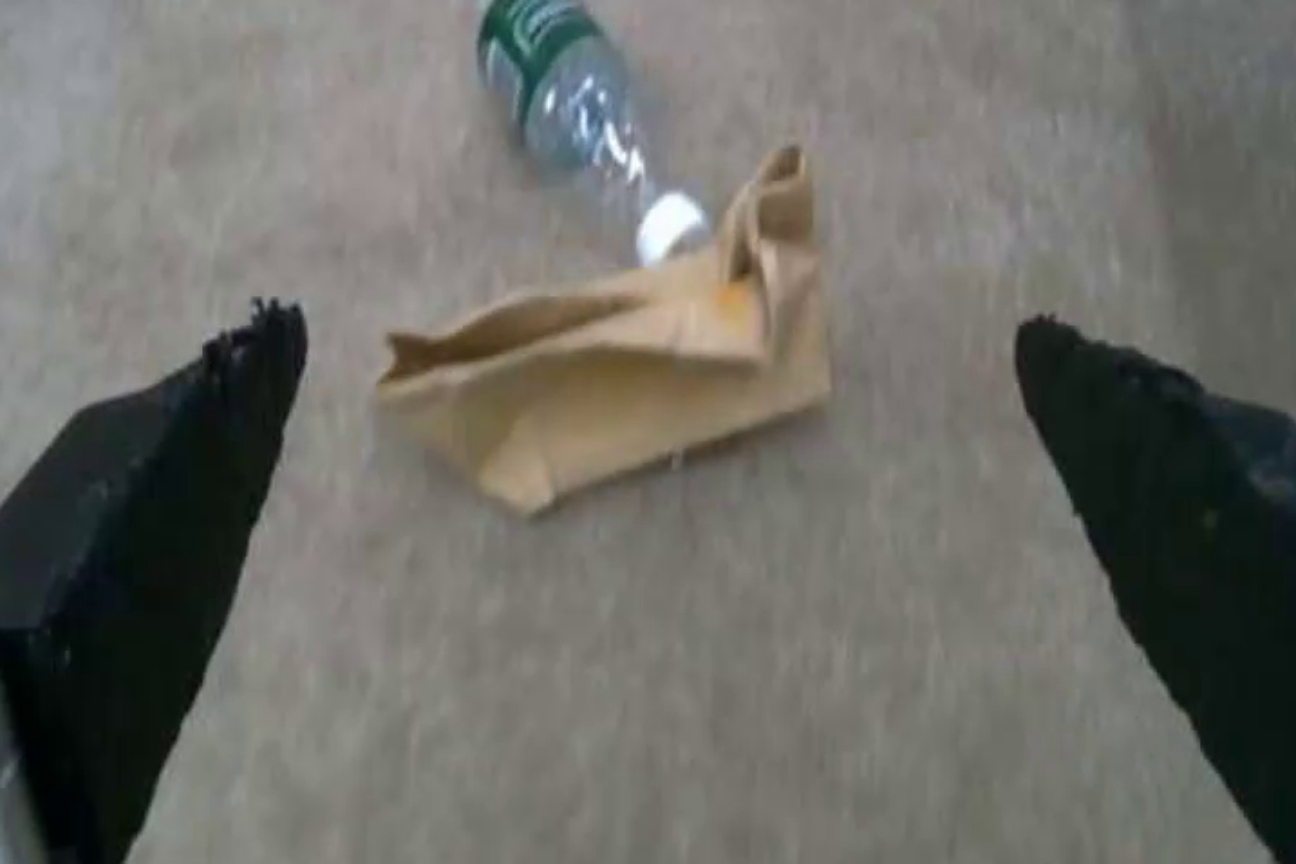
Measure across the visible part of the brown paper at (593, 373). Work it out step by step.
Physical size ≈ 15.5 cm
Opposite edges: (435, 449), (817, 268)
Apparent size = √((817 - 435)² + (449 - 268)²) = 423 px
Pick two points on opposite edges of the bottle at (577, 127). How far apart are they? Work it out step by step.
Physical size ≈ 5.1 cm
Opposite edges: (533, 154), (629, 97)
Apparent size = √((629 - 533)² + (154 - 97)²) = 112 px
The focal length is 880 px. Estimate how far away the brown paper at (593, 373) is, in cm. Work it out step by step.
Distance from the camera = focal length × physical size / apparent size = 880 × 15.5 / 423 = 32.2 cm
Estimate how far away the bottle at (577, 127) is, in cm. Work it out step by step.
Distance from the camera = focal length × physical size / apparent size = 880 × 5.1 / 112 = 40.1 cm
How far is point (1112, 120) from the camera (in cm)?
43.7
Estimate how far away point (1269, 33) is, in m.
0.46
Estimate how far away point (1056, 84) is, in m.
0.45
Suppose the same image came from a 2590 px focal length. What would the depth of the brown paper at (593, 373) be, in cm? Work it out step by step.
Distance from the camera = focal length × physical size / apparent size = 2590 × 15.5 / 423 = 94.9 cm
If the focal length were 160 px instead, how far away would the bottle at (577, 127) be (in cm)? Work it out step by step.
Distance from the camera = focal length × physical size / apparent size = 160 × 5.1 / 112 = 7.3 cm
